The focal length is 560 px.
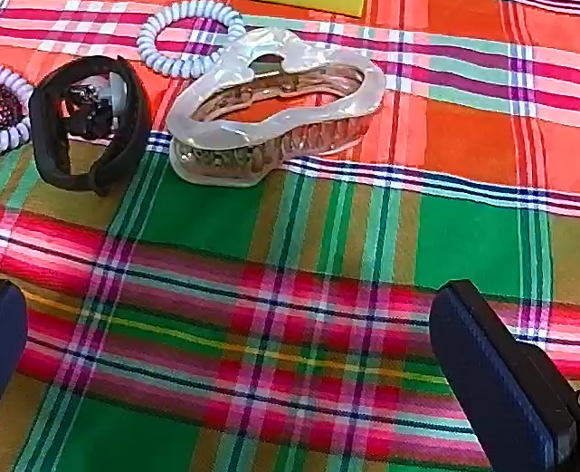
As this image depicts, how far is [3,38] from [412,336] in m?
0.263

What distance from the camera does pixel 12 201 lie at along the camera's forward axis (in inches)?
8.87

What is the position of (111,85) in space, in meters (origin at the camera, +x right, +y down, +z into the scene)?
(-0.077, -0.064, 0.227)

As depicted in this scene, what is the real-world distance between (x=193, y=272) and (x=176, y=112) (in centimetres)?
6.2

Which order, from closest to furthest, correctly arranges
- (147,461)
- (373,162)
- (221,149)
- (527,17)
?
(147,461) < (221,149) < (373,162) < (527,17)

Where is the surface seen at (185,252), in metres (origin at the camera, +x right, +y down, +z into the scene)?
(-0.040, 0.007, 0.216)

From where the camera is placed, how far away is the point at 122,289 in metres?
0.208

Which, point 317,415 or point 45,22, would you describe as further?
point 45,22

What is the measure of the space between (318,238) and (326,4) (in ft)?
0.432

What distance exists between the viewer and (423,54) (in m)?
0.261

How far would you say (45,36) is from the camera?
0.895 ft

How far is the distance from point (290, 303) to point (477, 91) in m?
0.138

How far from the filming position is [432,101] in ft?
0.817

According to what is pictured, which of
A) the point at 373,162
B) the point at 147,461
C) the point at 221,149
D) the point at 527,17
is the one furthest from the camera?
the point at 527,17

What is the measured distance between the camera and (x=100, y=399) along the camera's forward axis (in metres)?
0.188

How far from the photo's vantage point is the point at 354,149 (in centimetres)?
23.8

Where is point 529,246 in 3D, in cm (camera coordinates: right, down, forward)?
(9.9, 0.8, 21.6)

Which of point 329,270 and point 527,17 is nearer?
point 329,270

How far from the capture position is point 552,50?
0.264 metres

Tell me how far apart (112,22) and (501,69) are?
0.208 m

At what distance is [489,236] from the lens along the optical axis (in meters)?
0.220

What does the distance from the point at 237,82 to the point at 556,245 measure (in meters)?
0.149
